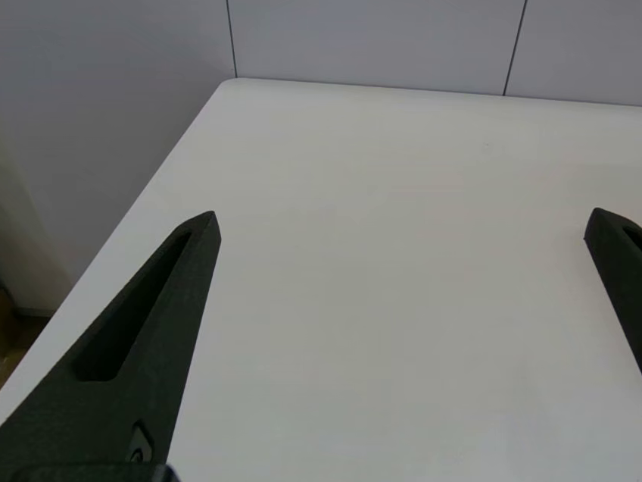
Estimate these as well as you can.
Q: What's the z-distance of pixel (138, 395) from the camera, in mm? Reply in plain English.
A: The distance from the camera to pixel (138, 395) is 77 mm.
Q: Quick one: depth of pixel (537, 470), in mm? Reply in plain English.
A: From where the picture was taken, pixel (537, 470) is about 281 mm away.
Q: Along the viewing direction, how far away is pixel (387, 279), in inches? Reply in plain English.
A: Looking through the camera, pixel (387, 279) is about 15.9 in away.
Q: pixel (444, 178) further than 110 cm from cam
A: No
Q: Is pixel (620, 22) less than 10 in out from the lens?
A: No
